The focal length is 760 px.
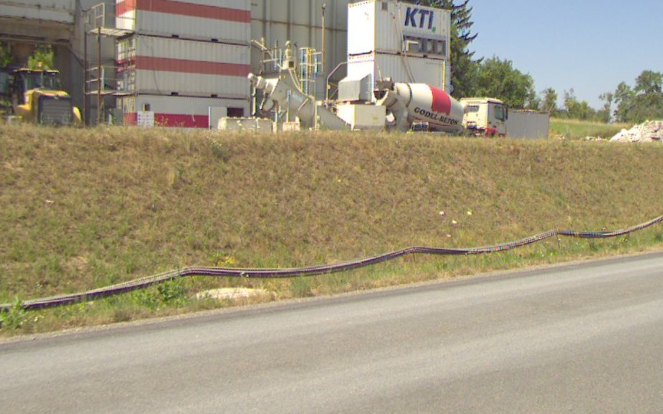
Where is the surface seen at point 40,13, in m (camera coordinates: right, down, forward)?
(-13.19, -8.45, 34.15)

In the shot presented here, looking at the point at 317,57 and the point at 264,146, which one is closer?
the point at 264,146

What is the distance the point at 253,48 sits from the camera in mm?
42062

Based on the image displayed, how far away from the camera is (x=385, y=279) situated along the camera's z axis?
10531mm

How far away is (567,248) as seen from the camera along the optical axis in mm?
14218

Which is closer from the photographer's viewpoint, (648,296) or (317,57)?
(648,296)

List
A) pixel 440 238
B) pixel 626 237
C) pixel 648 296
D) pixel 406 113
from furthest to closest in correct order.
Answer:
pixel 406 113 → pixel 626 237 → pixel 440 238 → pixel 648 296

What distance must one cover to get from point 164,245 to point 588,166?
14.8 metres

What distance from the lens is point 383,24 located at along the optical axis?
42.4 metres

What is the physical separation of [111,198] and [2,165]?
5.71 feet

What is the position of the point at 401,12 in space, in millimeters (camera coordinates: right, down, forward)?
(4011, -10702, 43017)

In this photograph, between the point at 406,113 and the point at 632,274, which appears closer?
the point at 632,274

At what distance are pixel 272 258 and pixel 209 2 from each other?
26.5 metres

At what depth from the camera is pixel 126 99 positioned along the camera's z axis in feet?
115

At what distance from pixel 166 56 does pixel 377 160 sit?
2066cm

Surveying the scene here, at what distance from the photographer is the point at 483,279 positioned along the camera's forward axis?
10.3 meters

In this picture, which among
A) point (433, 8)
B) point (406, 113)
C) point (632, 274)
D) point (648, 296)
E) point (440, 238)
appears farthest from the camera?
point (433, 8)

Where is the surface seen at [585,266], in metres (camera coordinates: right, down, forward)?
(3.84, 0.86, 11.53)

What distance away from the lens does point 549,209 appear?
18.9 m

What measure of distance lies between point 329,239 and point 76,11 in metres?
27.0

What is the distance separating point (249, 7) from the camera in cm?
4179

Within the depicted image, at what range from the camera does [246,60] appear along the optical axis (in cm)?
3771

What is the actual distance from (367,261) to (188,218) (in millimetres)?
3410
